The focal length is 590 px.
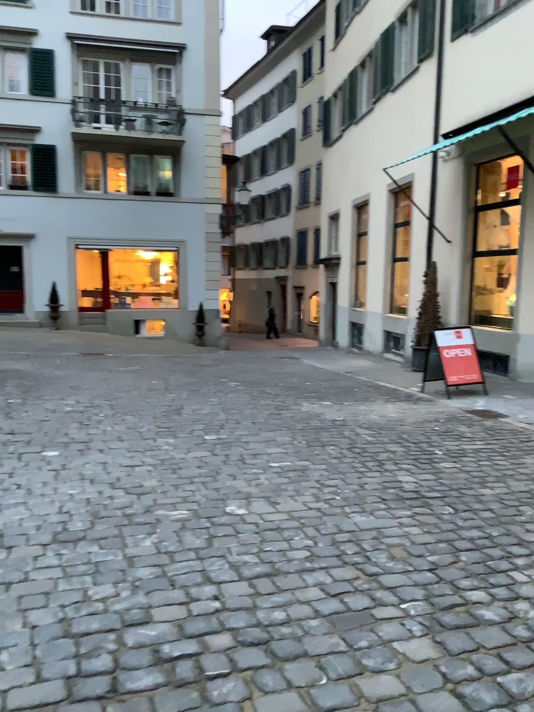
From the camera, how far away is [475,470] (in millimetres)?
4480

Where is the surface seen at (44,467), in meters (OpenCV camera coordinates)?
(-1.53, 0.82, 4.09)

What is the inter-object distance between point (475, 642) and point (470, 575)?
0.56 meters

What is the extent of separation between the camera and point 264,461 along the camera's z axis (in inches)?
178

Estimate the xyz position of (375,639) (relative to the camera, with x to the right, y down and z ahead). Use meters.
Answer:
(0.41, 1.09, 2.22)

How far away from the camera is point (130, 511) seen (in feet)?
11.1

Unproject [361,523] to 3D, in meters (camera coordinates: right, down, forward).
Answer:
(0.55, 1.00, 3.37)

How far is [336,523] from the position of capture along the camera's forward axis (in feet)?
11.0

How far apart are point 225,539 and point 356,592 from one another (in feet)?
2.58

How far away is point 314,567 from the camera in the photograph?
2.79 m

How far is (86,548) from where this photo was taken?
2.88 metres

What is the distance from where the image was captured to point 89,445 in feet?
15.4

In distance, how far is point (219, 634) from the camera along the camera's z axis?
2199mm

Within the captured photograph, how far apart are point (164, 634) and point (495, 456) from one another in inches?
138

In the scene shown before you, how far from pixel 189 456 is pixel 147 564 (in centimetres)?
184

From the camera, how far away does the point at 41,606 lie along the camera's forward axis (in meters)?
2.33
